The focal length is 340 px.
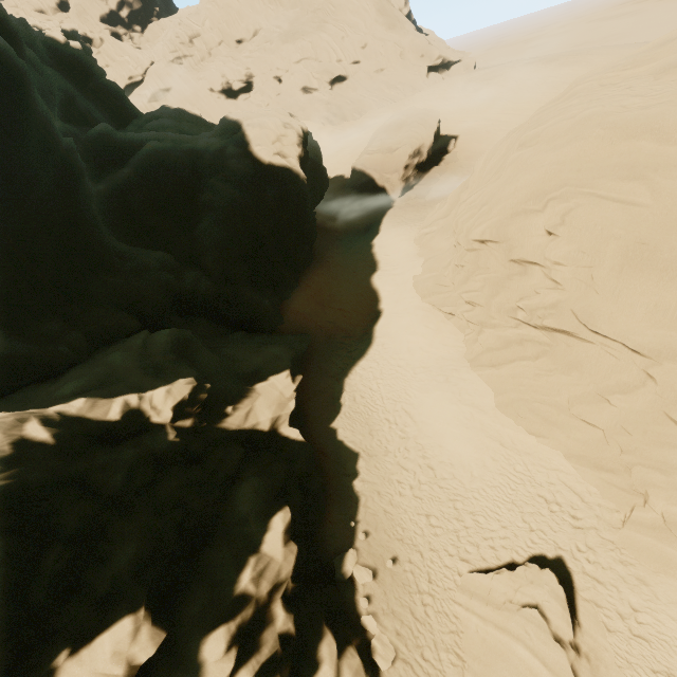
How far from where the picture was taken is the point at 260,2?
2178 inches

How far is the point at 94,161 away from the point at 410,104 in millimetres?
40792

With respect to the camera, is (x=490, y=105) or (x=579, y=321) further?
(x=490, y=105)

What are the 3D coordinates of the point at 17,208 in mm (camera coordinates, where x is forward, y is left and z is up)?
(16172, 15338, 6191)

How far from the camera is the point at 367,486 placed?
15.6 m

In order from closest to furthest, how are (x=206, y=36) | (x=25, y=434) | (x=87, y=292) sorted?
(x=25, y=434) < (x=87, y=292) < (x=206, y=36)

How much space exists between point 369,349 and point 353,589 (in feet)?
43.3

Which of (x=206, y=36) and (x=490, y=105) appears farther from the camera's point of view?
(x=206, y=36)

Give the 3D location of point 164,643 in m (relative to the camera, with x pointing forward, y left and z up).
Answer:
(8.78, 4.51, -7.92)

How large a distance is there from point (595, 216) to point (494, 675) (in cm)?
1409

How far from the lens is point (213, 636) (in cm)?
905

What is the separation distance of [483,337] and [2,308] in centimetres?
2319

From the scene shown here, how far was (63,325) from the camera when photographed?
17375 mm

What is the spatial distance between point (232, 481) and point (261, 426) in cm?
286

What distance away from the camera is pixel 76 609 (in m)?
8.09

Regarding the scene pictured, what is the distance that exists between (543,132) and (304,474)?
17.0m

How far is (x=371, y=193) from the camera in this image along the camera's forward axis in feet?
121

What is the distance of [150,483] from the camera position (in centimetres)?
1120

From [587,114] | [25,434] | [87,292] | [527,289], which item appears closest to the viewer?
[25,434]

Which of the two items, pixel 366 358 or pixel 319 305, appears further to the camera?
pixel 319 305

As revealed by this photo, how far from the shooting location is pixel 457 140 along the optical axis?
3775 centimetres

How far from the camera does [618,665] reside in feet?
31.7

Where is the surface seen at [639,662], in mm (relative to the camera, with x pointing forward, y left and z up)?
(9602, -8536, -9196)
